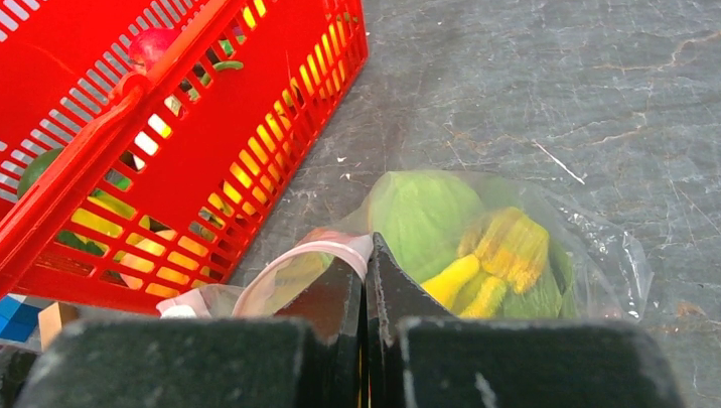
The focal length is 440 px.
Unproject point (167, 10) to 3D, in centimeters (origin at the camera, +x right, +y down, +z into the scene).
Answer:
(-26.0, -26.2, 58.4)

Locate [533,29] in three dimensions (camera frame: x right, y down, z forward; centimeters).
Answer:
(21.1, -21.2, 51.7)

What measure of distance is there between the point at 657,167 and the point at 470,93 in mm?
203

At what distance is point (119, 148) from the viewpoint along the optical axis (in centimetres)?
26.6

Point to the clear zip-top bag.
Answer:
[589, 241]

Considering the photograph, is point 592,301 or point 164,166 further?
point 592,301

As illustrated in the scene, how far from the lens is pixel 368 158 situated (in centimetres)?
49.0

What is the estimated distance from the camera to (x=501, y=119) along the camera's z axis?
47.0cm

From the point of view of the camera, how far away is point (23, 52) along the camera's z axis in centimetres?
45.6

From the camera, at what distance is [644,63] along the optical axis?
17.96 inches

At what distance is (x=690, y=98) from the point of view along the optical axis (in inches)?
16.75

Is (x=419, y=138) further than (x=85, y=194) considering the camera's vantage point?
Yes

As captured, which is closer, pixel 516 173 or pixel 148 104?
pixel 148 104

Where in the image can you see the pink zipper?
(332,246)

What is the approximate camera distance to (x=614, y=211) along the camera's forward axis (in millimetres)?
394

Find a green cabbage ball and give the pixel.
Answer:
(418,213)

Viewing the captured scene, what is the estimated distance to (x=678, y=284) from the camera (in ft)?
1.161

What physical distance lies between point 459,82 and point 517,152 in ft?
0.389

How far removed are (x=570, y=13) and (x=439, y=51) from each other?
0.535 ft

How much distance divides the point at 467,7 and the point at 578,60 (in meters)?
0.165
